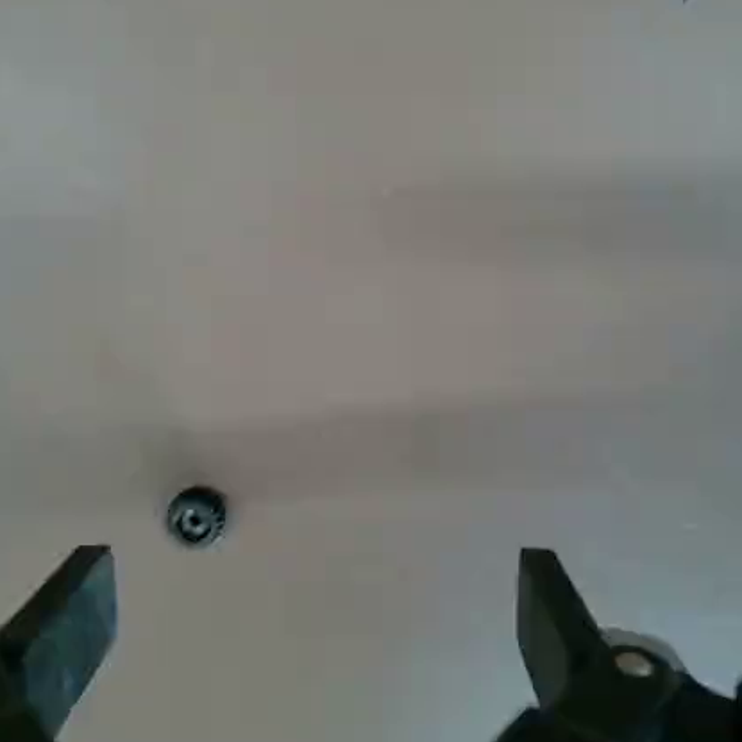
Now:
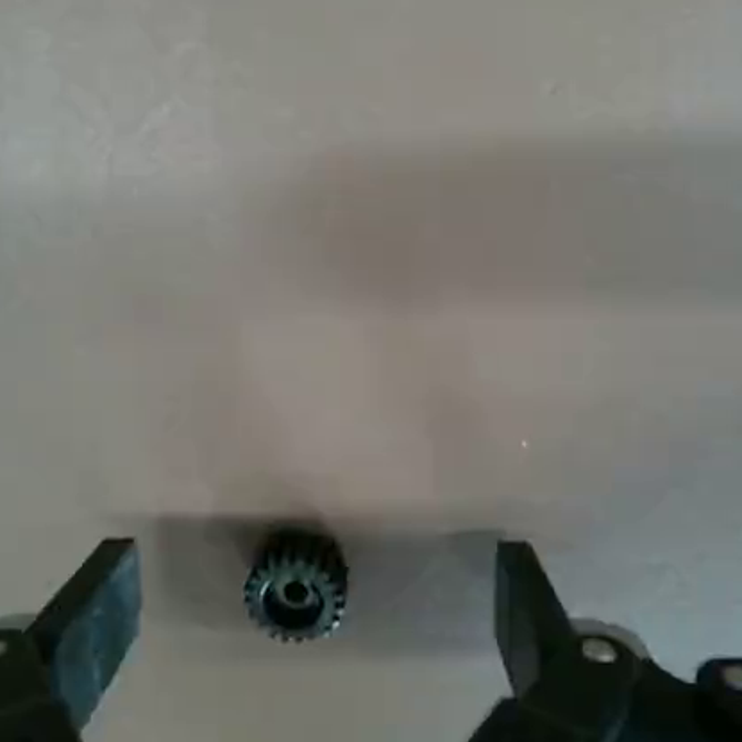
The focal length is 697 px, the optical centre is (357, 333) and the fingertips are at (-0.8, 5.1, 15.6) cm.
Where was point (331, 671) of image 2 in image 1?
[220, 565]
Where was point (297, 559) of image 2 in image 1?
[196, 500]
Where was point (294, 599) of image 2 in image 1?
[193, 526]
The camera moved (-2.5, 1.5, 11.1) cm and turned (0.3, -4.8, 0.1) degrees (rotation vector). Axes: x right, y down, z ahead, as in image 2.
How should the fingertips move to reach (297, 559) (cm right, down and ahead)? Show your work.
In image 1: (196, 500)
Lens distortion: small
Corrected for the turn = (196, 500) rotated by (-0.3, 4.8, -0.1) degrees = (257, 501)
Disparity in y = 501 - 559 = -58 px
Pixels from centre = 501 - 333 = 168 px
Depth = (focal length * move down - pixels from centre * move ahead) / disparity = (697 * 1.5 - 168 * 11.1) / (-58) = (1045.5 - 1864.8) / (-58) = -819.3 / (-58) = 14.1 cm
Right of the camera = (x - centre x) * depth / focal length = (297 - 357) * 14.1 / 697 = -1.2 cm
Down from the camera = (y - centre y) * depth / focal length = (559 - 333) * 14.1 / 697 = 4.6 cm
Offset = (right, down, depth) - fingertips = (-1.2, 4.6, 14.1) - (-0.8, 5.1, 15.6) = (-0.4, -0.5, -1.5) cm
Between the fingers? yes
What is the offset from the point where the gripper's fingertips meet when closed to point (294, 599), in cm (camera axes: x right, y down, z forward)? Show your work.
In image 1: (193, 526)
Lens distortion: small
Corrected for the turn = (193, 526) rotated by (-0.3, 4.8, -0.1) degrees = (254, 527)
Disparity in y = 527 - 599 = -72 px
Pixels from centre = 527 - 333 = 194 px
Depth = (focal length * move down - pixels from centre * move ahead) / disparity = (697 * 1.5 - 194 * 11.1) / (-72) = (1045.5 - 2153.4) / (-72) = -1107.9 / (-72) = 15.4 cm
Right of the camera = (x - centre x) * depth / focal length = (294 - 357) * 15.4 / 697 = -1.4 cm
Down from the camera = (y - centre y) * depth / focal length = (599 - 333) * 15.4 / 697 = 5.9 cm
Offset = (right, down, depth) - fingertips = (-1.4, 5.9, 15.4) - (-0.8, 5.1, 15.6) = (-0.6, 0.8, -0.2) cm
Between the fingers? yes
